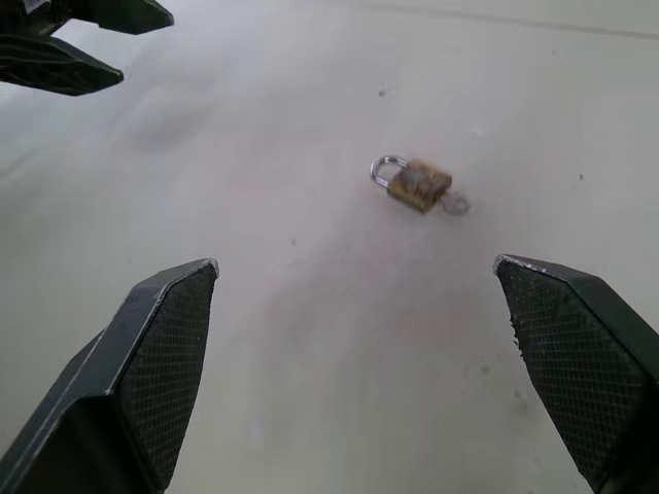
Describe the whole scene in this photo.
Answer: A small brass-coloured padlock with a silver shackle lies on a plain, pale surface marked with a few dark specks. Two black gripper fingers with textured inner faces reach in from the bottom corners, and another dark, jaw-like object shows at the top left.
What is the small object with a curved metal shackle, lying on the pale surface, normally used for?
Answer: Locking things securely
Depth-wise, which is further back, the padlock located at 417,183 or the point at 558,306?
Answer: the padlock located at 417,183
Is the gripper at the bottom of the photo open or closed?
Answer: Open
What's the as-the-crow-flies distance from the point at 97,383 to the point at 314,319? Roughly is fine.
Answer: about 13cm
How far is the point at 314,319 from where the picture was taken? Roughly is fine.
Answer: about 18cm
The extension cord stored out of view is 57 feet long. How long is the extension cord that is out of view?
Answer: The extension cord is 57 feet long.
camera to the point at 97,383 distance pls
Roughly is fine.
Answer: about 6cm
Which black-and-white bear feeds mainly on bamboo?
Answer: The giant panda
